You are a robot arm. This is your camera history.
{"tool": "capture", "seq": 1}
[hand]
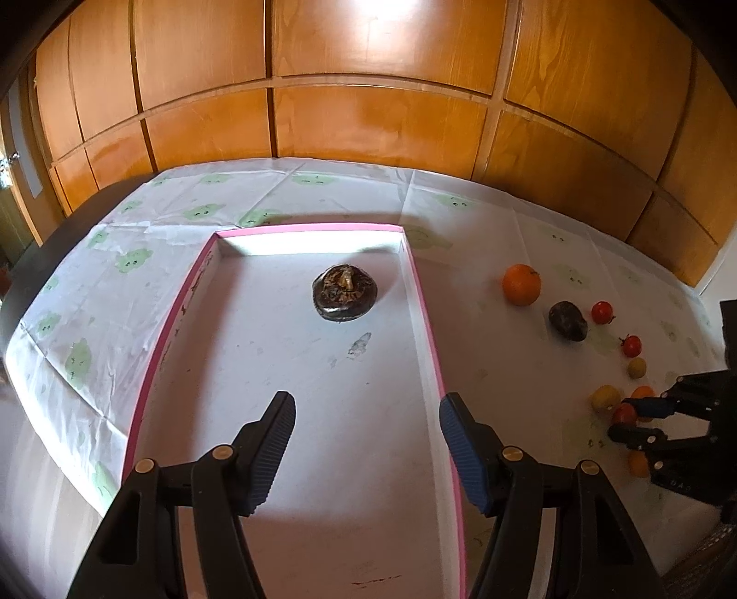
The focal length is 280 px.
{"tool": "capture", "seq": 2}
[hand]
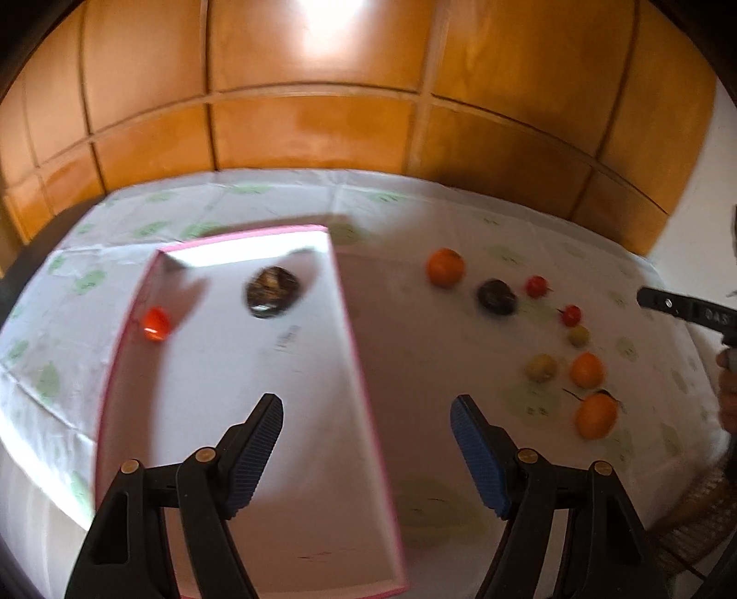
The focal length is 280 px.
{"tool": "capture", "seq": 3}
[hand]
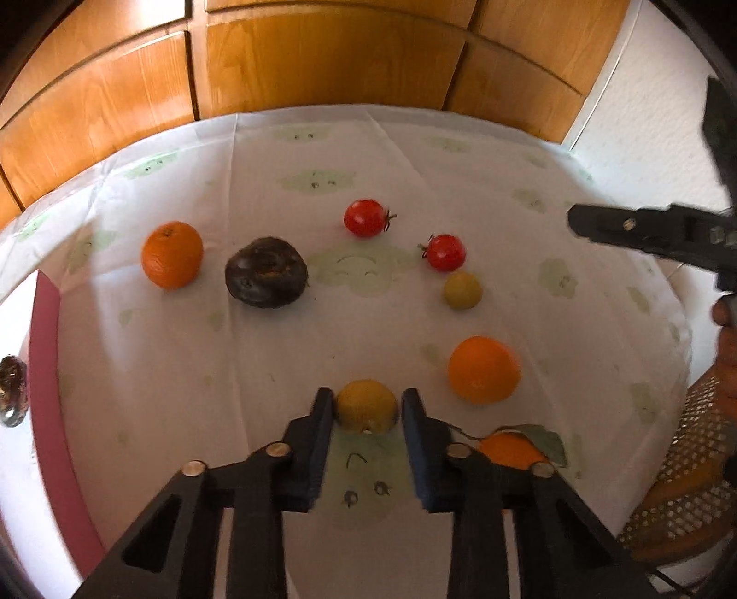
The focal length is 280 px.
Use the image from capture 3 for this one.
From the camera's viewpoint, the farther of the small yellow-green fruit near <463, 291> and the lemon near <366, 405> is the small yellow-green fruit.
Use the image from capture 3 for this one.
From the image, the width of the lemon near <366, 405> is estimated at 2.5 centimeters.
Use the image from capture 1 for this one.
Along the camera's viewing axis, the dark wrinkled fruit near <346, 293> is 20.0 centimeters out.
